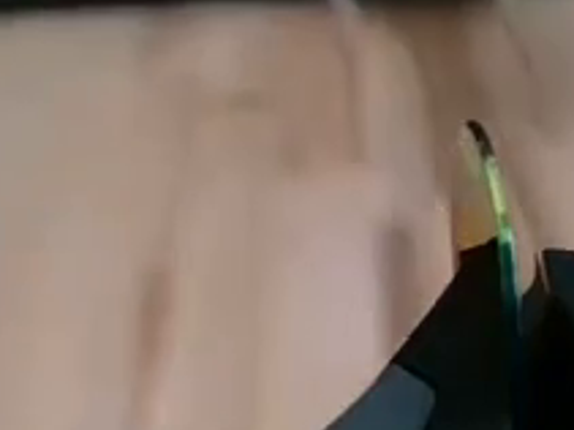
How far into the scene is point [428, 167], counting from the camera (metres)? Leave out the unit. 0.439
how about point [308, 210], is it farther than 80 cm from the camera No
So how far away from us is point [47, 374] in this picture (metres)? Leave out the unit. 0.370
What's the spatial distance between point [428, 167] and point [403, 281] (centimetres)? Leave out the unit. 7.8
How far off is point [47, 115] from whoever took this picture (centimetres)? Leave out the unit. 50.6
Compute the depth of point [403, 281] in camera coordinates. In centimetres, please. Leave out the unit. 38.4
